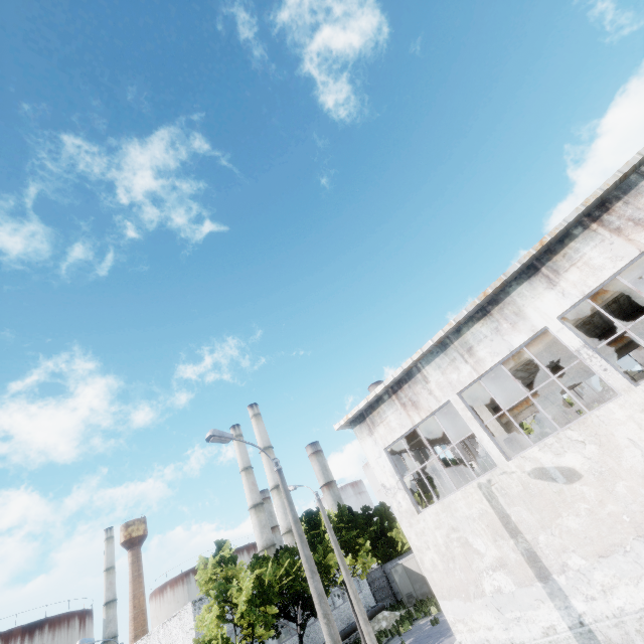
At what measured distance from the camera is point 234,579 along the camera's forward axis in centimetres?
2122

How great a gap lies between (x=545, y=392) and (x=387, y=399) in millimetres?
15566

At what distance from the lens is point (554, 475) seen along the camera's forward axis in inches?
376

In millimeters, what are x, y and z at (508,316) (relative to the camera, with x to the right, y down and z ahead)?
(6449, -191, 11125)

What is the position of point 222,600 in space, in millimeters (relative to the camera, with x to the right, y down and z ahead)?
(-6377, 17902, 20719)

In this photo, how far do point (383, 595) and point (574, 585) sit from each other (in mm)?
36951

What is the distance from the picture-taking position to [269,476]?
1986 inches

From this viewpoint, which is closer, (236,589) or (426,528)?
(426,528)

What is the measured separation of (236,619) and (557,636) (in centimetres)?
2124

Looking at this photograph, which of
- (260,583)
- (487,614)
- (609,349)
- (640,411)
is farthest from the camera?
(260,583)

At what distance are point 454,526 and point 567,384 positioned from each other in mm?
19099

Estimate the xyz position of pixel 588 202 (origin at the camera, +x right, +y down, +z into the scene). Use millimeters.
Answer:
(7988, -3579, 9664)

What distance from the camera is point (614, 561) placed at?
27.5 ft

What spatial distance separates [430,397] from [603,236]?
24.8 ft

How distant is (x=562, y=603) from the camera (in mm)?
8969

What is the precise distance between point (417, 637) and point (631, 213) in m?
26.7

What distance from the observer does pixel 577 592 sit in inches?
347

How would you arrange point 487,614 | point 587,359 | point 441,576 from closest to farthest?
point 587,359 < point 487,614 < point 441,576

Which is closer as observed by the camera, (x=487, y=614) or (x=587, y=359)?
(x=587, y=359)

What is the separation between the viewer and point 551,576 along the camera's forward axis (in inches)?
363

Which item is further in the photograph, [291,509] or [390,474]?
[390,474]

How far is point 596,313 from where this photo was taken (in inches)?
760

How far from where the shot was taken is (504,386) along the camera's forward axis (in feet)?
77.8
